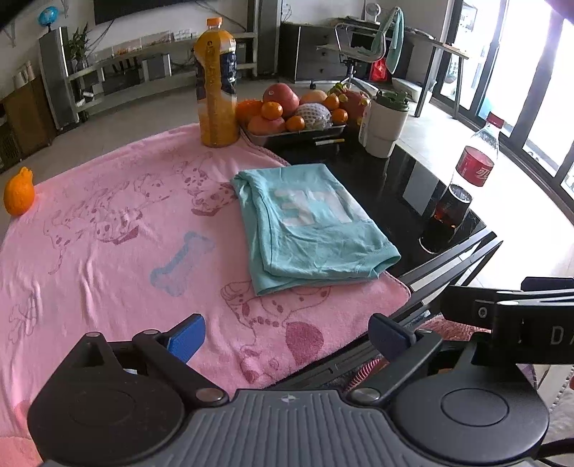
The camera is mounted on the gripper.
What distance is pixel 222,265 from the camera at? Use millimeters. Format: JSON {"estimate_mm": 358}
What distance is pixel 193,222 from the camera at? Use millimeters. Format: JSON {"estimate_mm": 405}
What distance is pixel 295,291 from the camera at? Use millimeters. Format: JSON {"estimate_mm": 339}
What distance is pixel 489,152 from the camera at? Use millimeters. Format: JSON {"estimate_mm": 311}
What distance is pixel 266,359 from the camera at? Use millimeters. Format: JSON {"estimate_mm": 277}
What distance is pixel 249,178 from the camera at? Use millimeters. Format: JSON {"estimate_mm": 439}
